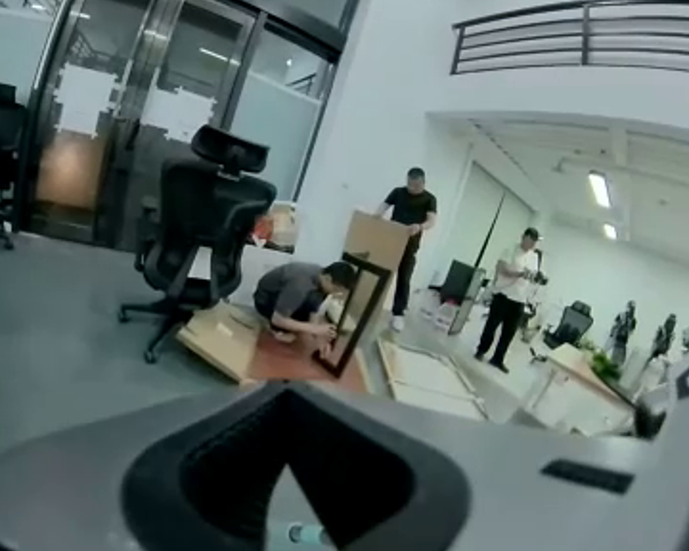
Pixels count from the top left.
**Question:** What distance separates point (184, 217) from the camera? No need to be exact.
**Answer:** 4 ft

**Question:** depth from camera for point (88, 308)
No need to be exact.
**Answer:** 4 ft

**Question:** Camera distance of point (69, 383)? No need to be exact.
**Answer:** 3 ft

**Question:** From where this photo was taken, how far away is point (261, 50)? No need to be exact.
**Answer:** 7 ft

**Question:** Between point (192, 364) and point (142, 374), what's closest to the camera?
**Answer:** Point (142, 374)

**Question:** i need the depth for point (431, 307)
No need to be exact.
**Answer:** 13 ft

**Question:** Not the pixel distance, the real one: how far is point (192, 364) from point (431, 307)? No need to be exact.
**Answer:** 11 ft

